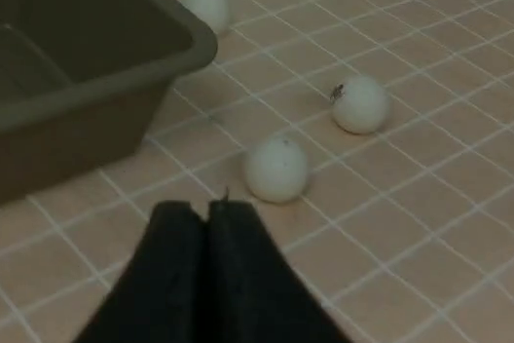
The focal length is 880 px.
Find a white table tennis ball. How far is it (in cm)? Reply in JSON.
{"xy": [274, 166], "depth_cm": 52.9}
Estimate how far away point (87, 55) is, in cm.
59.6
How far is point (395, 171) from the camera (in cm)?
59.8
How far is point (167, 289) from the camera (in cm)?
9.0
